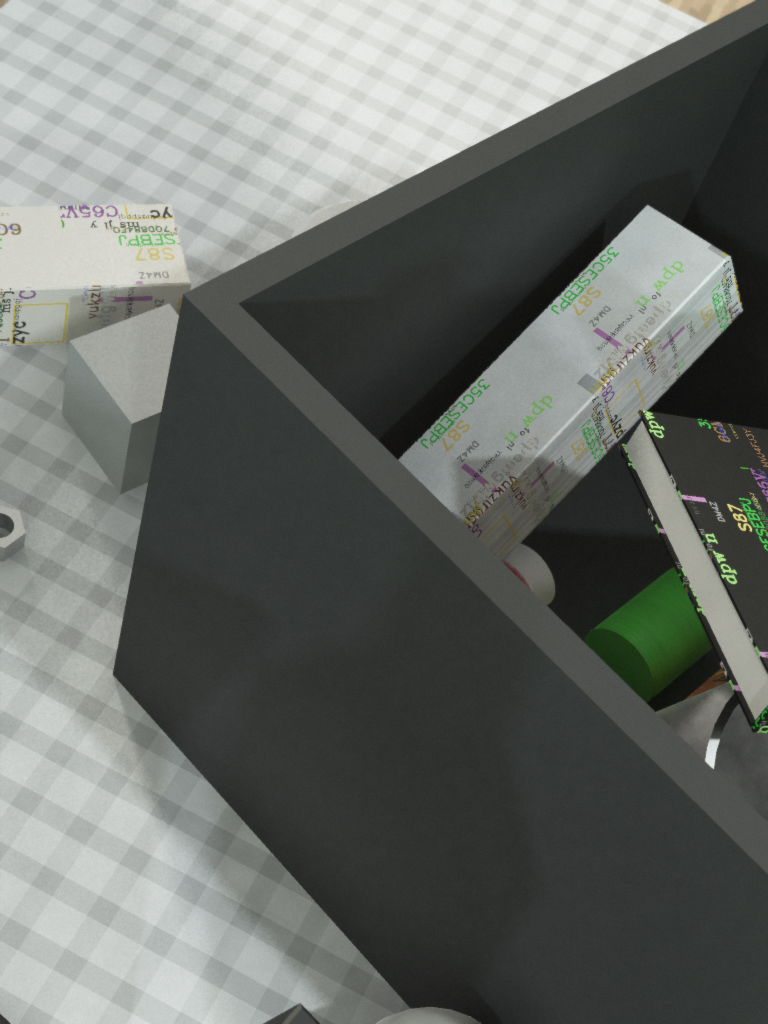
In the real scene, the cube seen at (120,392) and the cylinder seen at (651,637) are separated by 9.3 in, point to point.
Between the spot at (658,408) and the spot at (355,516), the distance is 13.7 in.
Seen from the camera, the box seen at (576,379) lies at a depth of 24.4 in.
The spot at (133,988) and the box seen at (576,379) are 10.6 in apart.
